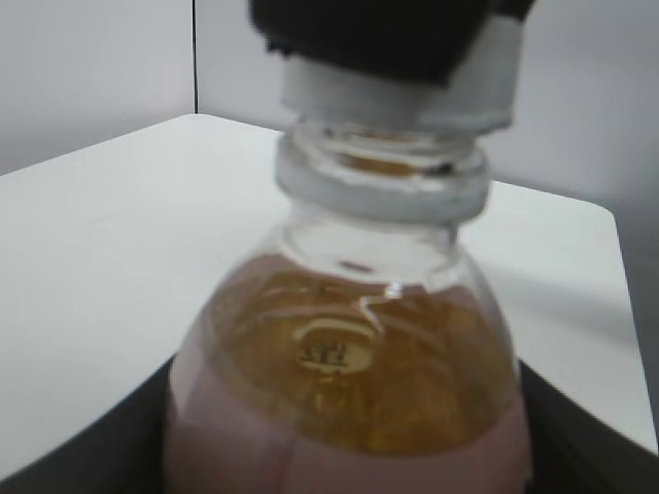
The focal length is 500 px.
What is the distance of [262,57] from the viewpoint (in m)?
0.700

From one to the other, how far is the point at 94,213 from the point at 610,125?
0.539m

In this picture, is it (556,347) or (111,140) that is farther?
(111,140)

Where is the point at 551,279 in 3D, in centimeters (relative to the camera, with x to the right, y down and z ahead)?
(18.8, 4.2, 43.1)

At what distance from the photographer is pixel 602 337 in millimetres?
368

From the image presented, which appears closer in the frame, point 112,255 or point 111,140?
point 112,255

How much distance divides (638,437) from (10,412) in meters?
0.339

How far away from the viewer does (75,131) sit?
0.635 m

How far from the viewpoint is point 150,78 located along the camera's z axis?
27.69 inches

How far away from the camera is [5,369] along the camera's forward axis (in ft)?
0.936

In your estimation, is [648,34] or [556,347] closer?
[556,347]

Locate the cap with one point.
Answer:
(397, 98)

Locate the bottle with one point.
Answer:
(344, 380)

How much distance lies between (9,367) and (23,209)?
0.673ft

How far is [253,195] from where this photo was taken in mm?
521

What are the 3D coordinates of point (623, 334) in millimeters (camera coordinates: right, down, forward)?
(215, 77, 373)

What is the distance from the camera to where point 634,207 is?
583 mm

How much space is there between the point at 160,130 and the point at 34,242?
293 mm

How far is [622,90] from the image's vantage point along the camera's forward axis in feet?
1.790
